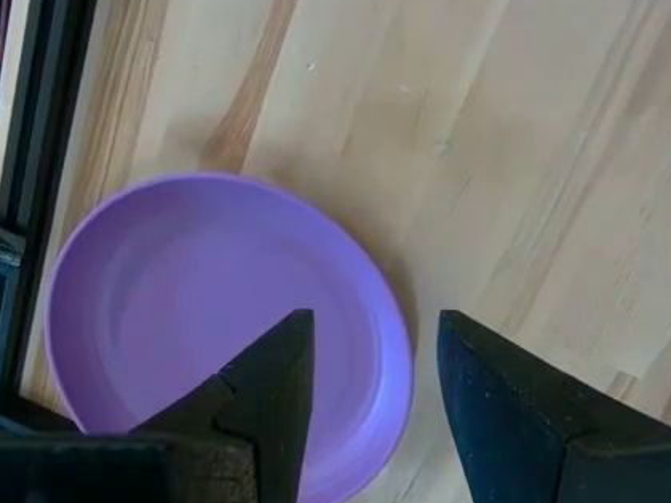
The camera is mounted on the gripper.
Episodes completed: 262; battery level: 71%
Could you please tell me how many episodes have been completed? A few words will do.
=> 262 episodes
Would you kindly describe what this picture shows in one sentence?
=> A purple plate sits on a light wooden surface, with two dark gripper fingers at the bottom of the view and a dark framed object along the left edge.
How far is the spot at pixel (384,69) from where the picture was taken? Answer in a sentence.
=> Looking through the camera, the spot at pixel (384,69) is about 236 millimeters away.
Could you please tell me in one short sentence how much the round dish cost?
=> I'm sorry, but I can't tell its price from the photo.
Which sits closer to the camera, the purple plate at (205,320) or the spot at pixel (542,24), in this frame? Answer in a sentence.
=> Between the purple plate at (205,320) and the spot at pixel (542,24), the one closer to the camera is the spot at pixel (542,24).
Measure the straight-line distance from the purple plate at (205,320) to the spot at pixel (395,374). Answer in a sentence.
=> A straight line from the purple plate at (205,320) to the spot at pixel (395,374) would be 109 millimeters long.
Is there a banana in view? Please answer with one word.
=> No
